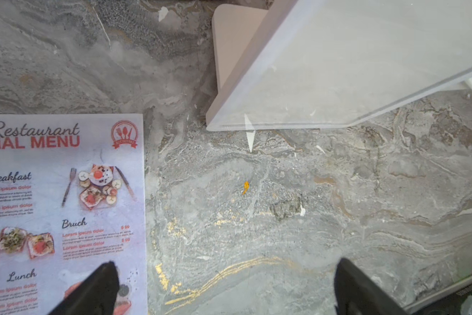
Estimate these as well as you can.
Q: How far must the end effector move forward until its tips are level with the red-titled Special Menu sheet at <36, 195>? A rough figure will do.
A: 8 centimetres
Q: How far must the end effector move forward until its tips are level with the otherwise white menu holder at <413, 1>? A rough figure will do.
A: 4 centimetres
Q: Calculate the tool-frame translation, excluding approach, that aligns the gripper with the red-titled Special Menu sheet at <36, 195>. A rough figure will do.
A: 14 centimetres to the left and 3 centimetres down
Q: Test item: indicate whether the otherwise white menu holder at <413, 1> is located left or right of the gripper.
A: right
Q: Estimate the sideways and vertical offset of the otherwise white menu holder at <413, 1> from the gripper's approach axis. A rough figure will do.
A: 7 centimetres to the right and 9 centimetres up
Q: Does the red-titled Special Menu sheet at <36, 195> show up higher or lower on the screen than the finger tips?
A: higher
